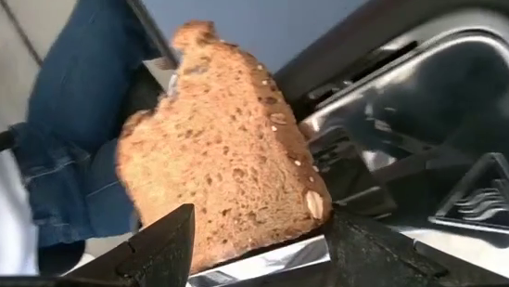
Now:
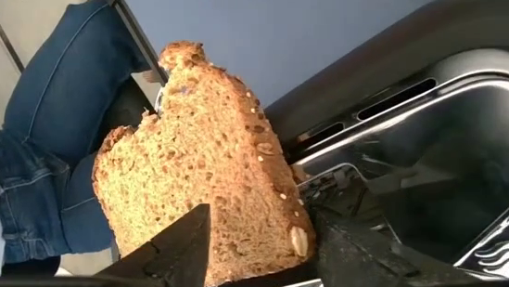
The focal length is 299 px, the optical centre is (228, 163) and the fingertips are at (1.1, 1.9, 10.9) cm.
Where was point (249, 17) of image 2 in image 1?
out of view
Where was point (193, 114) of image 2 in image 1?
[207, 92]
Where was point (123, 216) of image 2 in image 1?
[147, 196]
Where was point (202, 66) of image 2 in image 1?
[214, 44]
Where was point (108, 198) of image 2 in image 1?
[132, 180]
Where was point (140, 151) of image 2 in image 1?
[160, 133]
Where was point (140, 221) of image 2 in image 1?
[163, 200]
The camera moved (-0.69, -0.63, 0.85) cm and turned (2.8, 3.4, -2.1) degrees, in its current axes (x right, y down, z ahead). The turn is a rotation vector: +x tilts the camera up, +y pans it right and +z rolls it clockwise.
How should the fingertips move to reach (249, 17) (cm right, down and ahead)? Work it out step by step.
In image 1: out of view, so can't triangulate
Depth by eye ≈ 27.3 cm
Right of the camera = (x − centre x) × depth ÷ focal length = (249 − 228) × 27.3 ÷ 299 = 1.9 cm
Down from the camera = (y − centre y) × depth ÷ focal length = (17 − 163) × 27.3 ÷ 299 = -13.3 cm
From the fingertips = (right, down, depth) − fingertips = (1.9, -13.3, 27.3) − (1.1, 1.9, 10.9) = (0.8, -15.2, 16.4) cm
Between the fingers? no
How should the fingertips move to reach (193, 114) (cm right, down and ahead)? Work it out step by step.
In image 1: (207, 92)
Lens distortion: small
With the camera's turn undone = (207, 92) rotated by (-2.8, -3.4, 2.1) degrees = (192, 106)
Parallax in y = 106 − 114 = -8 px, too small to triangulate
Depth by eye ≈ 11.7 cm
Right of the camera = (x − centre x) × depth ÷ focal length = (193 − 228) × 11.7 ÷ 299 = -1.4 cm
Down from the camera = (y − centre y) × depth ÷ focal length = (114 − 163) × 11.7 ÷ 299 = -1.9 cm
From the fingertips = (right, down, depth) − fingertips = (-1.4, -1.9, 11.7) − (1.1, 1.9, 10.9) = (-2.5, -3.8, 0.8) cm
Between the fingers? no
